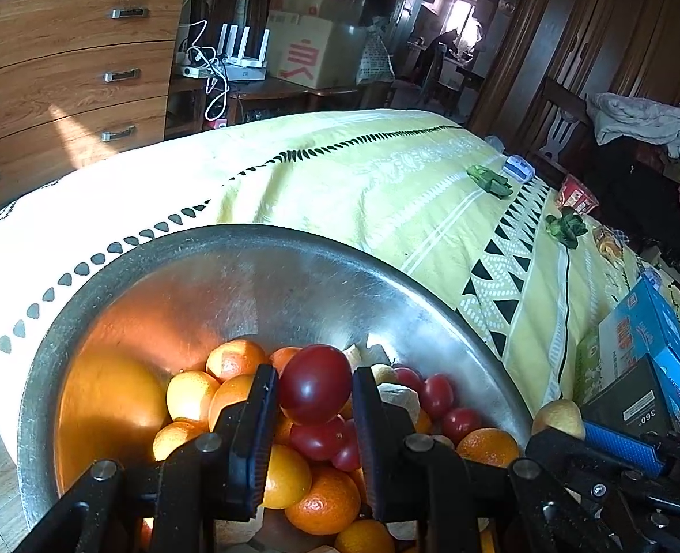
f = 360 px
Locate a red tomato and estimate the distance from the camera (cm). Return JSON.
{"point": [316, 384], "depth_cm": 11}

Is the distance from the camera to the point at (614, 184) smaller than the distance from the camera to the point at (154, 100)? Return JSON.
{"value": false}

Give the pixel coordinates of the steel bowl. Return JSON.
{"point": [228, 272]}

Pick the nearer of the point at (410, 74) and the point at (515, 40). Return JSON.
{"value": "point at (515, 40)"}

